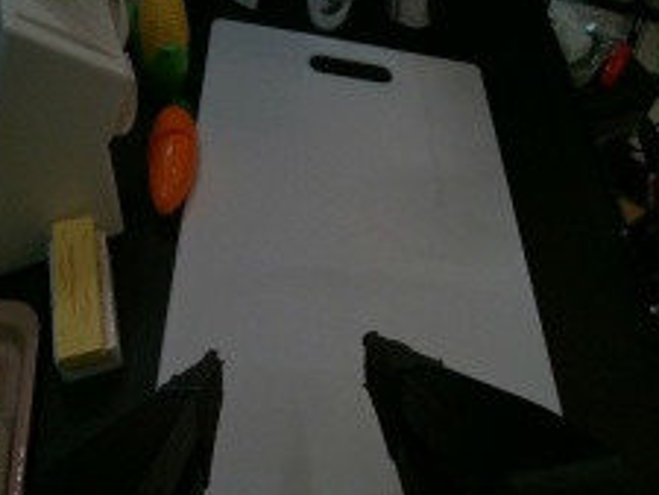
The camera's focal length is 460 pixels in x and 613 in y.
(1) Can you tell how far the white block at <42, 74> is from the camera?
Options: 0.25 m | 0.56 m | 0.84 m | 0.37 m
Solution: 0.25 m
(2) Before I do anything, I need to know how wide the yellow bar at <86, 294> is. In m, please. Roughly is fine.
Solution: 0.04 m
